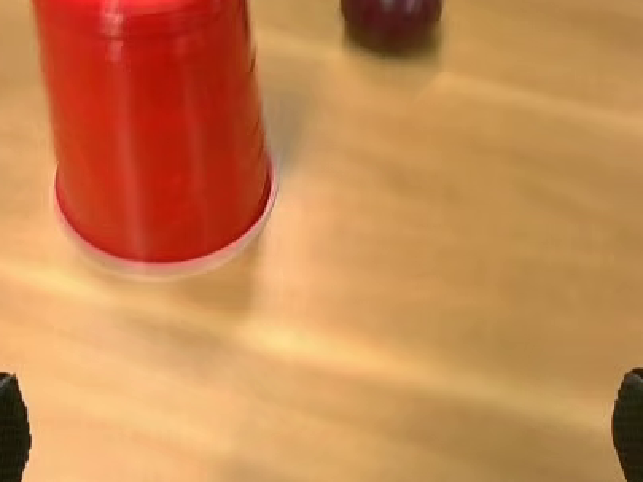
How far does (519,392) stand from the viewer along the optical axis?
236 mm

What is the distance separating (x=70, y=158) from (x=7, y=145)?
3.02 inches

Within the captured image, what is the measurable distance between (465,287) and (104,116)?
15.4 centimetres

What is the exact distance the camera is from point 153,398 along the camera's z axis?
0.220m

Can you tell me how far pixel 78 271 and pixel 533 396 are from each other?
179mm

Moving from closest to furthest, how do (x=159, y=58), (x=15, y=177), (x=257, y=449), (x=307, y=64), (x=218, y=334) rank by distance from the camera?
(x=159, y=58), (x=257, y=449), (x=218, y=334), (x=15, y=177), (x=307, y=64)

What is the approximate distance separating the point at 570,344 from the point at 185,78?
177 mm

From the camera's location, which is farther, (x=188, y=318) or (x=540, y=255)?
(x=540, y=255)

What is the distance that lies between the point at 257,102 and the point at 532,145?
148 millimetres

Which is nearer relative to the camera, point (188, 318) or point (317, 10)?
point (188, 318)

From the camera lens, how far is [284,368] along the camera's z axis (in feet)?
0.758

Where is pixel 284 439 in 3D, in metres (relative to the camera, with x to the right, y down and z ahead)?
(-0.013, 0.068, 0.217)

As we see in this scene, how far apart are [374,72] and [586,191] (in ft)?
0.393

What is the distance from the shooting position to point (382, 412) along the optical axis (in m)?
0.226

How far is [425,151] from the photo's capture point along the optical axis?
295 mm

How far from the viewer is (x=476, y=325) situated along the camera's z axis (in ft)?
0.816

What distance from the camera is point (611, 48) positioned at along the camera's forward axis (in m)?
0.354

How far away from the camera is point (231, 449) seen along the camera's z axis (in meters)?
0.214

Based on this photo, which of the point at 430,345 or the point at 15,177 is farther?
the point at 15,177

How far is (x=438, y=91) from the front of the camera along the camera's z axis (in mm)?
318

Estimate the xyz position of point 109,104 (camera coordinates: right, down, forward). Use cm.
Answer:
(-6.5, -4.2, 18.7)

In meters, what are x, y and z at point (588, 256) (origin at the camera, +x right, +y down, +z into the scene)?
(0.116, 0.007, 0.273)

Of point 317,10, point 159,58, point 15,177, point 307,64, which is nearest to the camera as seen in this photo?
point 159,58
